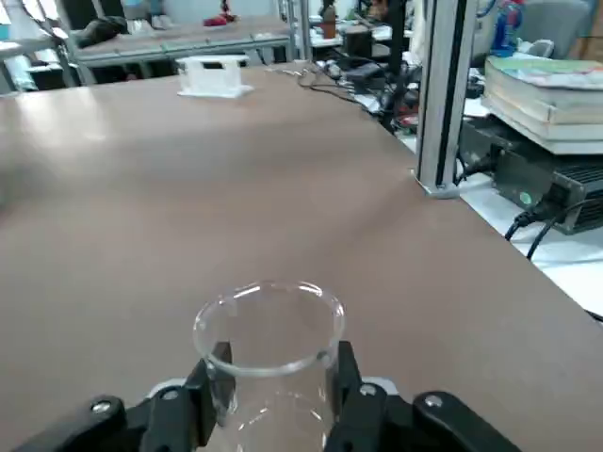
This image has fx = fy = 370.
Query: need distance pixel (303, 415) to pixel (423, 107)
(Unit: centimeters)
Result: 40.8 cm
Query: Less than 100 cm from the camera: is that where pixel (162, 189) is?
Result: Yes
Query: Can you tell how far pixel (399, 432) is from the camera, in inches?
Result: 3.8 in
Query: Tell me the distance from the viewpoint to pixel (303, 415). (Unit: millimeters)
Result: 140 mm
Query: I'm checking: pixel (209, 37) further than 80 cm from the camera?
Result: Yes
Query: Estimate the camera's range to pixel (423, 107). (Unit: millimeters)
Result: 449 mm
